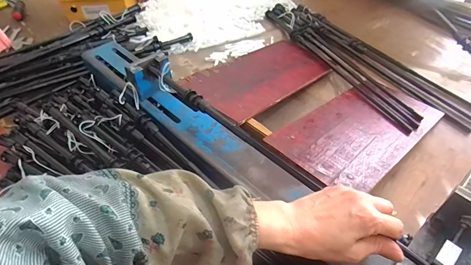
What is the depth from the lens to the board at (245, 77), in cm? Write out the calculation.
Edges: (177, 81), (329, 68)
Physical size parallel to the image plane ≈ 32.6 cm
Size in pixels = √((329 − 177)² + (81 − 68)²) = 153 px
Focal length ≈ 320 px
Distance from the camera = focal length × physical size / size in pixels = 320 × 32.6 / 153 = 68.2 cm
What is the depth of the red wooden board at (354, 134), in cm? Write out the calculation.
Edges: (264, 140), (443, 114)
Physical size parallel to the image plane ≈ 32.5 cm
Size in pixels = √((443 − 264)² + (140 − 114)²) = 181 px
Distance from the camera = focal length × physical size / size in pixels = 320 × 32.5 / 181 = 57.5 cm
